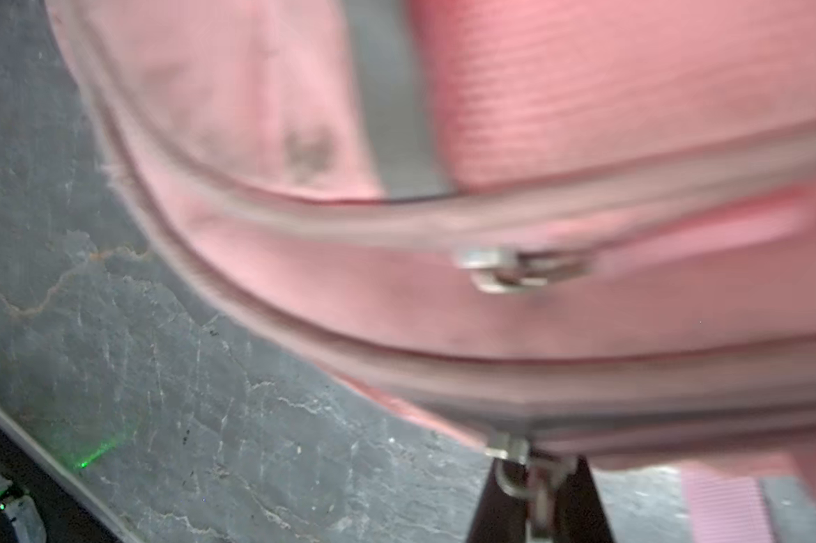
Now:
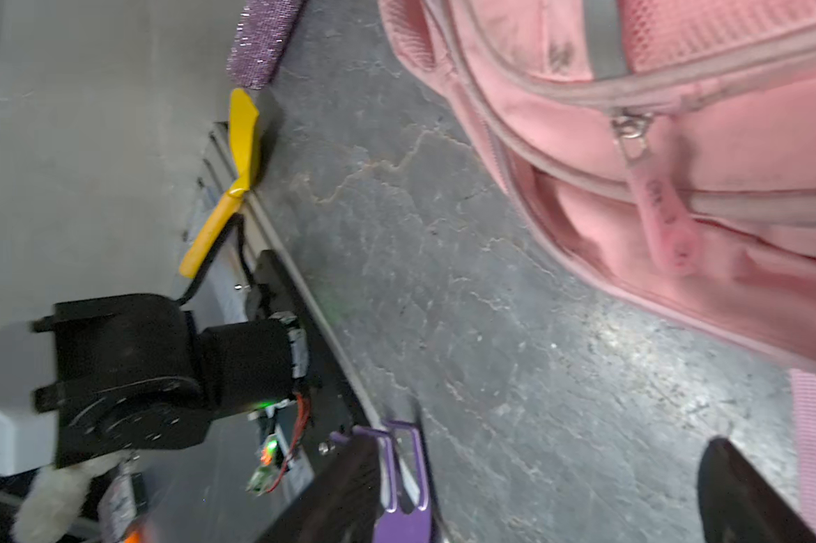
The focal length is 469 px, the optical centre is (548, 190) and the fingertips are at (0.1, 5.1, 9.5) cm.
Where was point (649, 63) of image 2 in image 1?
[488, 174]
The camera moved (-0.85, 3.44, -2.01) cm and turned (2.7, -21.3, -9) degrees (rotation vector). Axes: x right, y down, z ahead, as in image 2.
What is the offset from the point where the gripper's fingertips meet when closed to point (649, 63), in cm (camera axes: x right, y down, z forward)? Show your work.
Same point in image 1: (488, 174)
Lens distortion: small
Without the rotation = (488, 174) rotated by (-2.7, 21.3, 9) degrees = (666, 201)
Shift in y = 201 − 63 = 138 px
Pixels from centre = 201 − 190 = 11 px
Depth = (focal length × move down − pixels from centre × move ahead) / shift = (469 × 3.44 − 11 × (-2.01)) / 138 = (1613.36 − (-22.11)) / 138 = 1635.47 / 138 = 11.9 cm
Right of the camera ≈ 2.5 cm
Down from the camera ≈ -3.0 cm
Offset = (right, down, depth) − fingertips = (2.5, -3.0, 11.9) − (0.1, 5.1, 9.5) = (2.4, -8.1, 2.4) cm
Would closing now pinch that exact spot? no
